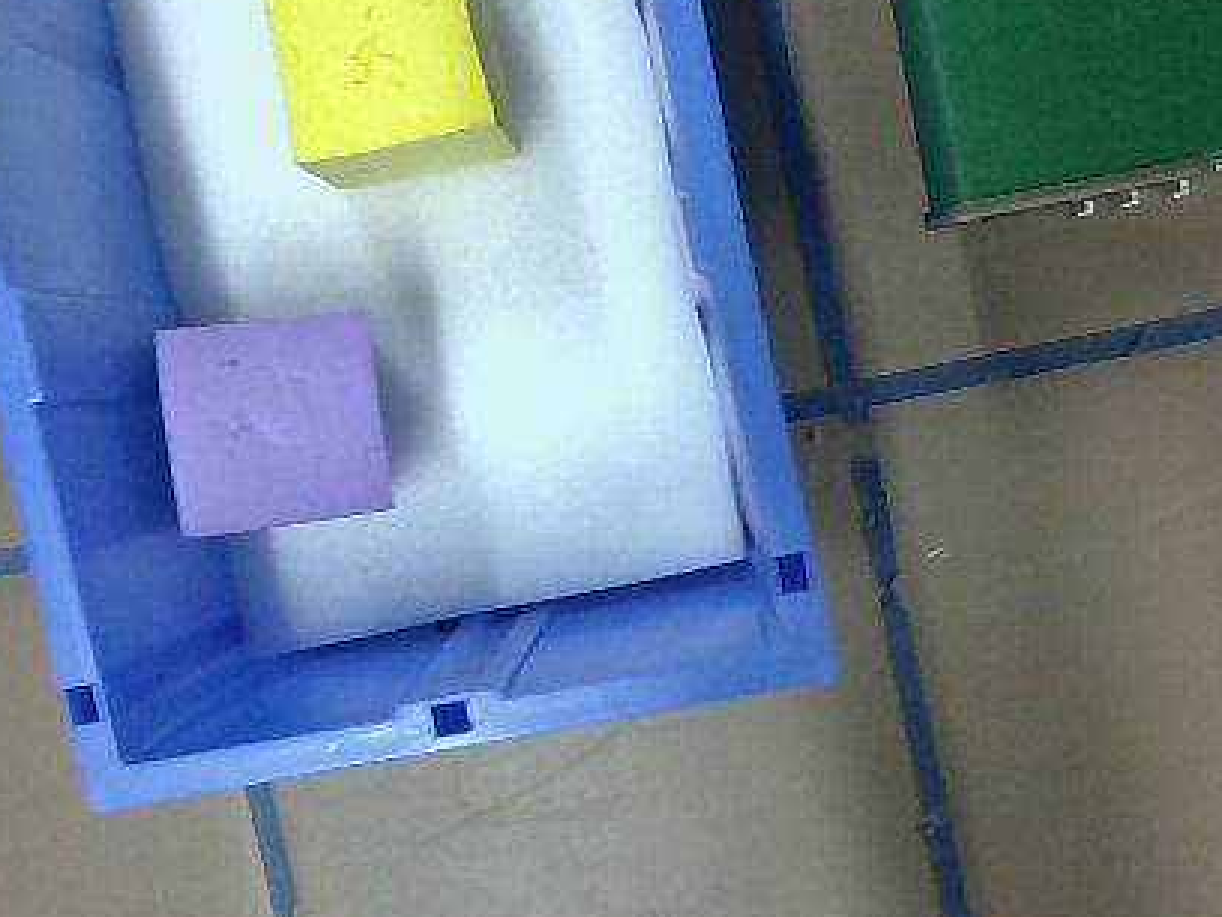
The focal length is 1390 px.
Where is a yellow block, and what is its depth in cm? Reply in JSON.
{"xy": [375, 16], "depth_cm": 40.1}
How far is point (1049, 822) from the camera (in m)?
0.50
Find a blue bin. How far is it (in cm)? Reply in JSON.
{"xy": [175, 714], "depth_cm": 40.4}
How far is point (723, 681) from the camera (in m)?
0.36
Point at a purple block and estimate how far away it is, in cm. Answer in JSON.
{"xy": [277, 436], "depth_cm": 40.2}
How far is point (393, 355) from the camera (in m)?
0.46
